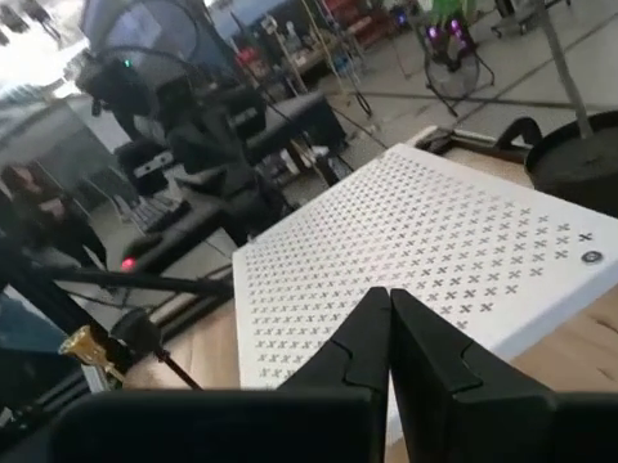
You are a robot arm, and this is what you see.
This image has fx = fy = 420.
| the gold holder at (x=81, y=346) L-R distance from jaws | 0.264 metres to the left. |
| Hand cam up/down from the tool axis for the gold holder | Down. |
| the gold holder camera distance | 0.388 metres. |
